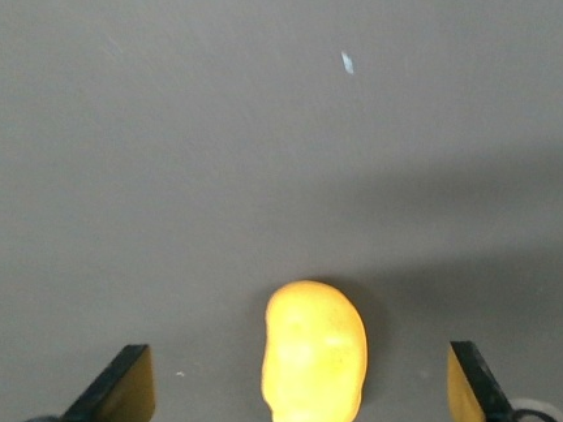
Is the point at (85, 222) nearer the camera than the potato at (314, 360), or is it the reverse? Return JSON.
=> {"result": "potato at (314, 360)"}
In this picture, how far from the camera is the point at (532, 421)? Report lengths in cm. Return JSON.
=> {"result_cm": 10.2}
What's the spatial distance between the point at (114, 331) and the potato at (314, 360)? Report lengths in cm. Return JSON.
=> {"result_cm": 14.2}
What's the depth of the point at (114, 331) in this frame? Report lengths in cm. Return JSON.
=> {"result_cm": 34.2}
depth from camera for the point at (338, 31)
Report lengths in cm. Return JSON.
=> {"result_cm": 28.1}
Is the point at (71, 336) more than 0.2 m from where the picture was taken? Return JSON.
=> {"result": true}
